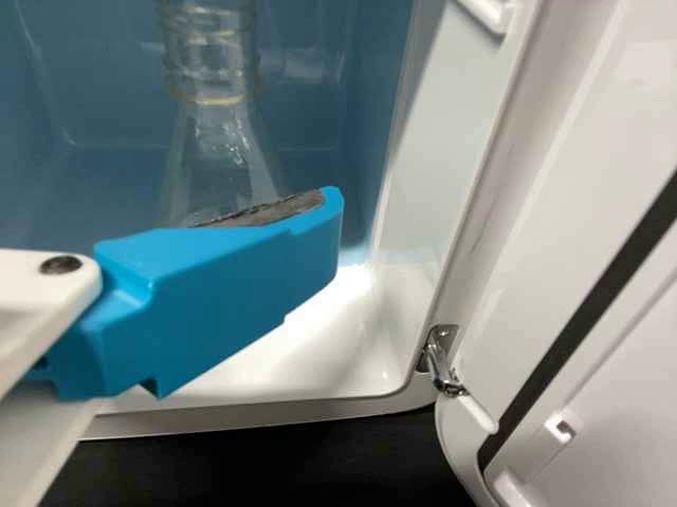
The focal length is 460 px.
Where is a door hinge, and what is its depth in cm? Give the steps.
Position in the image: (434, 361)
Edge pixels: (433, 326), (445, 395)
Apparent size = √((445 - 433)² + (395 - 326)²) = 70 px
Real size ≈ 2.7 cm
Depth = focal length × real size / apparent size = 460 × 2.7 / 70 = 17.7 cm
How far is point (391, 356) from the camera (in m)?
0.222
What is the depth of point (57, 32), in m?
0.269
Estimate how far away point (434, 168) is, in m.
0.168
